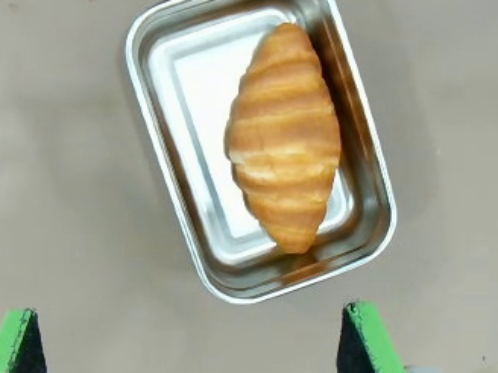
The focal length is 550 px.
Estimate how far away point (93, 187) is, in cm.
36.6
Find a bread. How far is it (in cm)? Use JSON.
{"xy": [283, 141], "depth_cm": 32.1}
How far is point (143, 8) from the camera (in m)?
0.35
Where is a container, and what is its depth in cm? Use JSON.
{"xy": [192, 46], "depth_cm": 35.6}
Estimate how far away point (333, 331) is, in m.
0.38
